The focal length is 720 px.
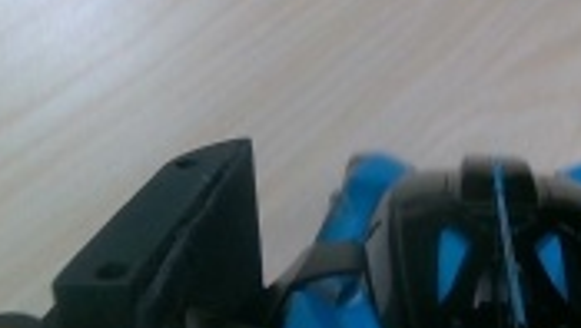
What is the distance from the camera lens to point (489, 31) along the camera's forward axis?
0.24m

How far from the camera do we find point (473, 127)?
22.1cm

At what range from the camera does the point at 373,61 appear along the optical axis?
241mm

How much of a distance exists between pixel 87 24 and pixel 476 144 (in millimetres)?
141

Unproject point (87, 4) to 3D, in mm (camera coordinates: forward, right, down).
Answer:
(271, -70, -57)

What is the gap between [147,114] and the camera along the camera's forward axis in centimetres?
23.9

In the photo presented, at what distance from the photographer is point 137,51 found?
0.839ft

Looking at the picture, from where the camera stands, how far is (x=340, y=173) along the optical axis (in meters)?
0.22

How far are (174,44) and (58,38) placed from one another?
0.131 ft

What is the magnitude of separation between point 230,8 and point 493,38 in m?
0.09

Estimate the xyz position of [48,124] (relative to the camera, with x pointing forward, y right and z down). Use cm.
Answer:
(24.2, -7.4, -1.3)

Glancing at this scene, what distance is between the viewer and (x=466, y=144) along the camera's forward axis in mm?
219

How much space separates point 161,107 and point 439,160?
9.0 cm

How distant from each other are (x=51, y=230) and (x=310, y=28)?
0.343ft

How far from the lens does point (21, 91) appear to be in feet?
0.82

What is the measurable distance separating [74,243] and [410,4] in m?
0.14

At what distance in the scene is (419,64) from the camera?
0.24 metres

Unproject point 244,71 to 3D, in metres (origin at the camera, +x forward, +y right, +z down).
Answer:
(0.246, -0.014, -0.031)
